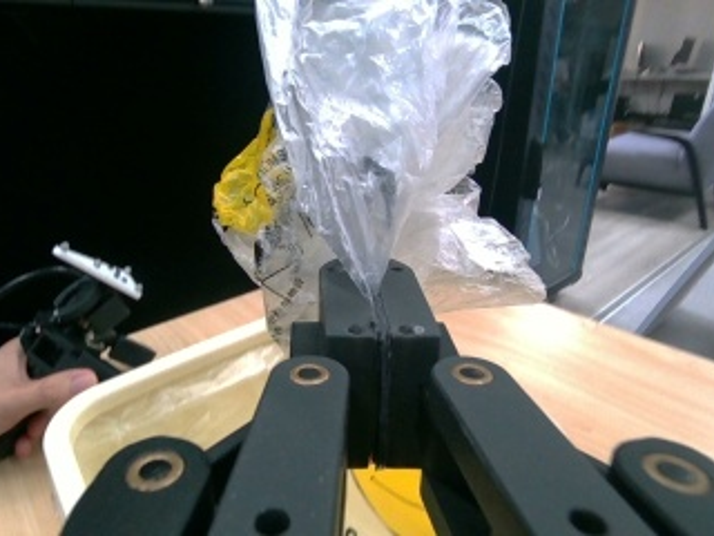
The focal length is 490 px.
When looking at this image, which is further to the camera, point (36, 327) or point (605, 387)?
point (605, 387)

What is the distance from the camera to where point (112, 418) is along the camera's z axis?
20.0 cm

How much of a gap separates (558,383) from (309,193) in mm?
427

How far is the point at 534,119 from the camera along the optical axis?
4.695 feet

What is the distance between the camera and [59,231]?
0.80 m

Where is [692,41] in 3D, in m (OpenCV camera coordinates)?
(2.435, -1.650, 3.688)

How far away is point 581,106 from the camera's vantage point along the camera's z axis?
1.69 meters

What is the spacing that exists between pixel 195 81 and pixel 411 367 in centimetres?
99.1

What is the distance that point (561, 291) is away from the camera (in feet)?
6.93

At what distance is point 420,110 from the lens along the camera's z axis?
0.10 metres

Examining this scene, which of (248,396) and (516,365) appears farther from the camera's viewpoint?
(516,365)

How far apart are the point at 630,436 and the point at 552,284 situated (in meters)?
1.68

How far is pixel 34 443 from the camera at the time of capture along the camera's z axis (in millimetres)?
346

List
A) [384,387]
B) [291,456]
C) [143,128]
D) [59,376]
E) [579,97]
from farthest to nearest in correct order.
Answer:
[579,97] → [143,128] → [59,376] → [384,387] → [291,456]

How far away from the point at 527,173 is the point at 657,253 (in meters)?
1.47

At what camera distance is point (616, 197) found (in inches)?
139.81

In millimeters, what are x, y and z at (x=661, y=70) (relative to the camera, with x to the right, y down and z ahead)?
(2310, -1504, 3837)

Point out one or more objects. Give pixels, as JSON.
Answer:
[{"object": "glass panel", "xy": [576, 123]}]
